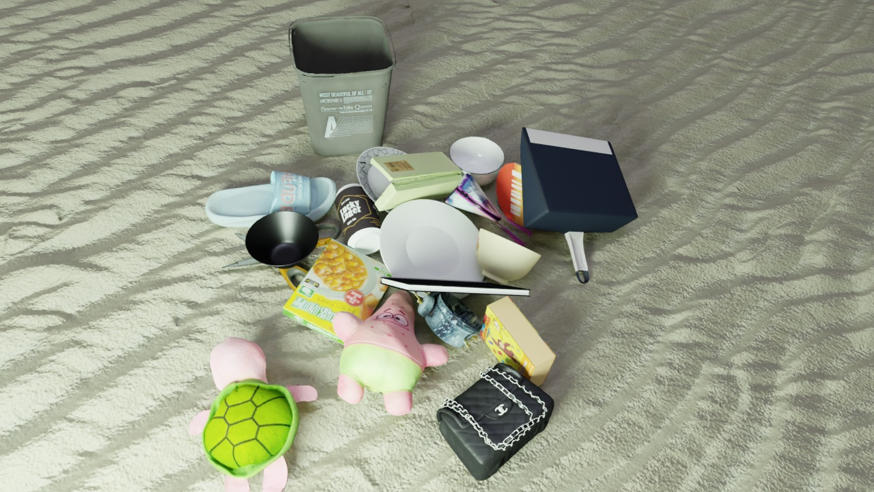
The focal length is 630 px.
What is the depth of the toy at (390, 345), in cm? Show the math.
Edges: (397, 290), (396, 416)
Real span ≈ 19.9 cm
Apparent span = sqrt((397 - 396)^2 + (416 - 290)^2) = 126 px
Distance from the camera = focal length * real span / apparent span = 630 * 19.9 / 126 = 99.5 cm
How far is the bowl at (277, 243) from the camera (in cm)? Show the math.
Edges: (245, 239), (318, 239)
Real span ≈ 12.8 cm
Apparent span = 318 - 245 = 73 px
Distance from the camera = focal length * real span / apparent span = 630 * 12.8 / 73 = 110.5 cm
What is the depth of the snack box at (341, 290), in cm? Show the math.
Edges: (361, 253), (318, 332)
Real span ≈ 15.3 cm
Apparent span = sqrt((361 - 318)^2 + (332 - 253)^2) = 90 px
Distance from the camera = focal length * real span / apparent span = 630 * 15.3 / 90 = 107.1 cm
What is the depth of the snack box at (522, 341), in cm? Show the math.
Edges: (486, 306), (545, 379)
Real span ≈ 15.0 cm
Apparent span = sqrt((545 - 486)^2 + (379 - 306)^2) = 94 px
Distance from the camera = focal length * real span / apparent span = 630 * 15.0 / 94 = 100.5 cm
